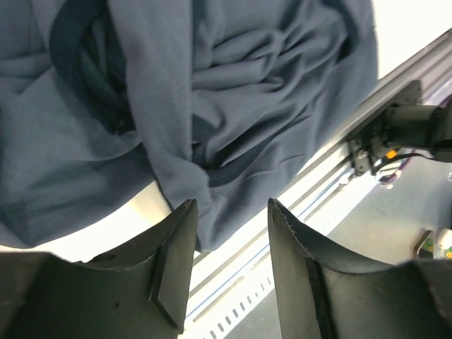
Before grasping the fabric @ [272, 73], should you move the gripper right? Yes
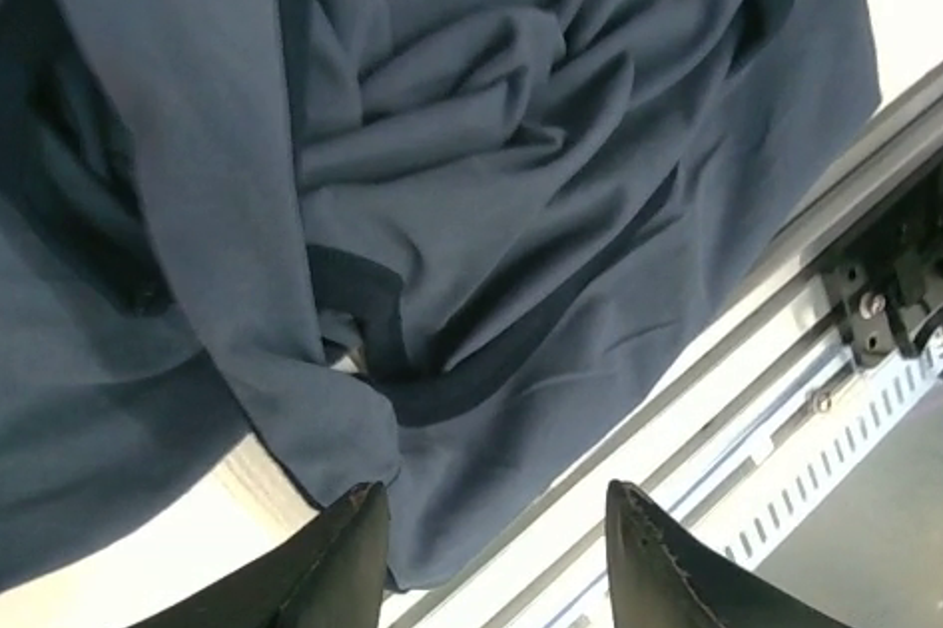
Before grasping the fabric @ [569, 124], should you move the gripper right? Yes
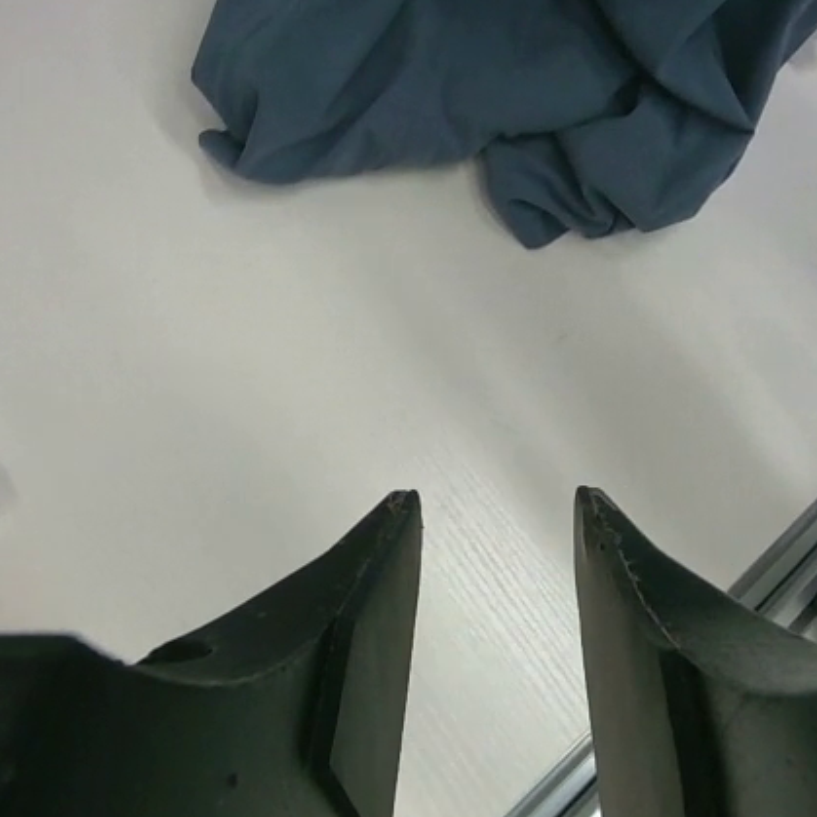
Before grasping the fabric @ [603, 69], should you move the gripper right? Yes
